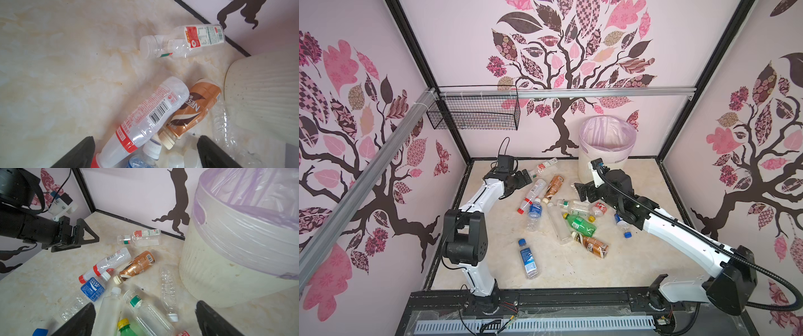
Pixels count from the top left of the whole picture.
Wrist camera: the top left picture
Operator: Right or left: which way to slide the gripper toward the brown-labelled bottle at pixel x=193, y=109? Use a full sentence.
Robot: To reach the brown-labelled bottle at pixel x=193, y=109, the hand has to go right.
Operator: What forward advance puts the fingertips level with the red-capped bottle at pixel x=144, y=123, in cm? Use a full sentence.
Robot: To be level with the red-capped bottle at pixel x=144, y=123, the gripper must still advance 6.9 centimetres.
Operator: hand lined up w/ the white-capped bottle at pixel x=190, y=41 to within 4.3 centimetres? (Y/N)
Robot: N
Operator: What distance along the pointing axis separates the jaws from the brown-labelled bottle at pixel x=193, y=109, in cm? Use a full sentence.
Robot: The approach-axis offset between the TCP and the brown-labelled bottle at pixel x=193, y=109 is 11.3 centimetres.
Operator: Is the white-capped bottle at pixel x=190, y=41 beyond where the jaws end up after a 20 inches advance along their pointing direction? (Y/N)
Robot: N
